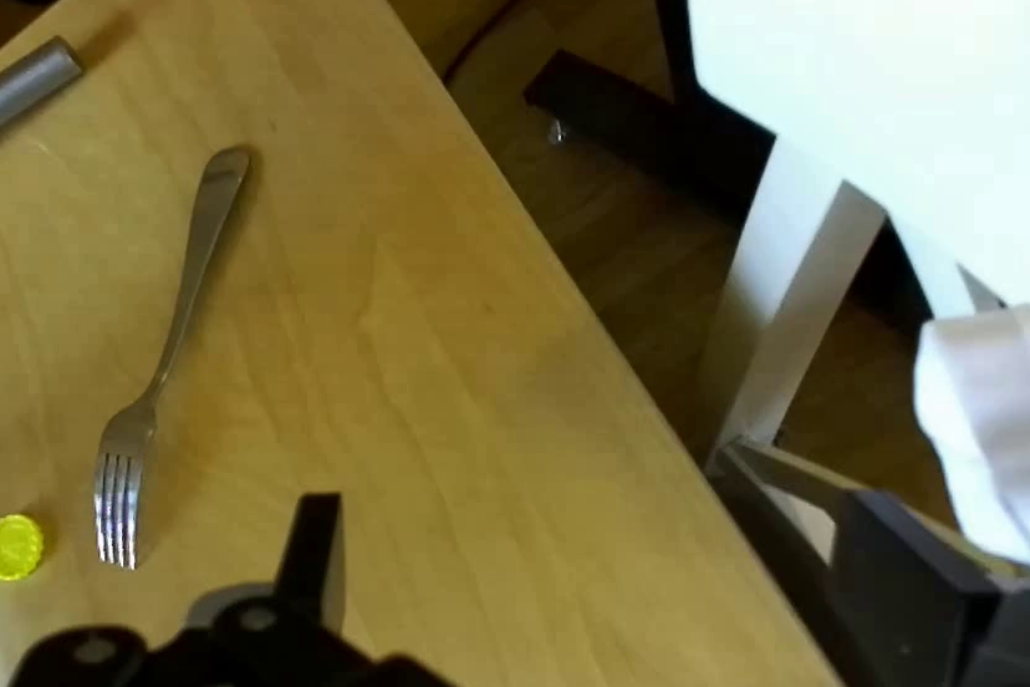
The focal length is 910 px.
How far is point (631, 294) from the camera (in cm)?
123.8
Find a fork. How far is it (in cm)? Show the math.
Pixel: (171, 341)
Edge pixels: (102, 561), (216, 153)
Span in the image = sqrt((216 - 102)^2 + (561 - 153)^2) = 424 px
True span: about 20.9 cm
Depth = focal length * true span / span in the image = 910 * 20.9 / 424 = 44.9 cm
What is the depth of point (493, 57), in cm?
141.2
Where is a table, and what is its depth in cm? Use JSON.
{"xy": [368, 315], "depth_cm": 41.3}
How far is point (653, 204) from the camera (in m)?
1.26
